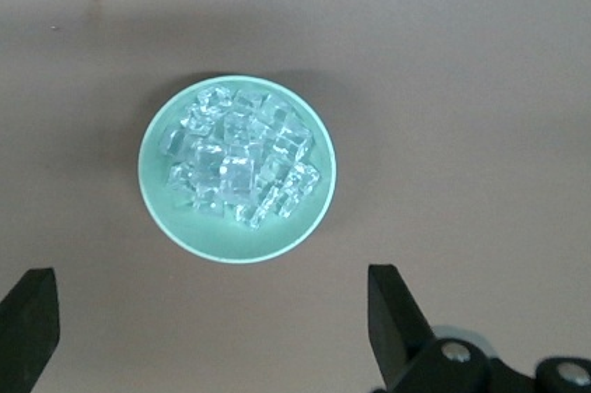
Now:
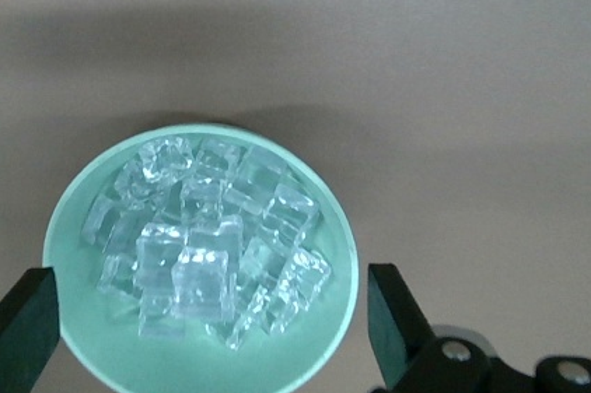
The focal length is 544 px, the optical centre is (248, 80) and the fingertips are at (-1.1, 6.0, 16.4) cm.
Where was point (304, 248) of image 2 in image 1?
[302, 162]
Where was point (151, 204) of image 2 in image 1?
[205, 130]
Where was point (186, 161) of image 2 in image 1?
[228, 102]
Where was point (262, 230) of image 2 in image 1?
[275, 150]
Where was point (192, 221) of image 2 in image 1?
[231, 141]
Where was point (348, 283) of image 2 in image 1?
[328, 184]
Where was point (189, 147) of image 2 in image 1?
[230, 94]
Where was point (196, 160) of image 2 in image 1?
[234, 101]
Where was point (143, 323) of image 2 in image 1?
[196, 208]
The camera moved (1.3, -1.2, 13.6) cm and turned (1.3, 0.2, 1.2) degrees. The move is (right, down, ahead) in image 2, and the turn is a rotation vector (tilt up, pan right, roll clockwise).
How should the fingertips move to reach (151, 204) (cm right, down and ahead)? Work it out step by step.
Match in image 1: (205, 130)
Lens distortion: small
Without the rotation = (205, 130) rotated by (-1.3, -0.2, -1.2) degrees = (204, 143)
Parallax in y = 143 − 204 = -61 px
Pixels from centre = 143 − 80 = 63 px
Depth = (focal length × move down − pixels from centre × move ahead) / parallax = (544 × (-1.2) − 63 × 13.6) / (-61) = (-652.8 − 856.8) / (-61) = -1509.6 / (-61) = 24.7 cm
Right of the camera = (x − centre x) × depth / focal length = (151 − 248) × 24.7 / 544 = -4.4 cm
Down from the camera = (y − centre y) × depth / focal length = (204 − 80) × 24.7 / 544 = 5.6 cm
Offset = (right, down, depth) − fingertips = (-4.4, 5.6, 24.7) − (-1.1, 6.0, 16.4) = (-3.3, -0.4, 8.3) cm
If I closed now, would that point be between the fingertips? no
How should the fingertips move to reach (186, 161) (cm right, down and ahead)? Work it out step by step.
Match in image 1: (228, 102)
Lens distortion: small
Without the rotation = (228, 102) rotated by (-1.3, -0.2, -1.2) degrees = (227, 115)
Parallax in y = 115 − 161 = -46 px
Pixels from centre = 115 − 80 = 35 px
Depth = (focal length × move down − pixels from centre × move ahead) / parallax = (544 × (-1.2) − 35 × 13.6) / (-46) = (-652.8 − 476) / (-46) = -1128.8 / (-46) = 24.5 cm
Right of the camera = (x − centre x) × depth / focal length = (186 − 248) × 24.5 / 544 = -2.8 cm
Down from the camera = (y − centre y) × depth / focal length = (161 − 80) × 24.5 / 544 = 3.6 cm
Offset = (right, down, depth) − fingertips = (-2.8, 3.6, 24.5) − (-1.1, 6.0, 16.4) = (-1.7, -2.4, 8.1) cm
If I closed now, would that point be between the fingertips? no
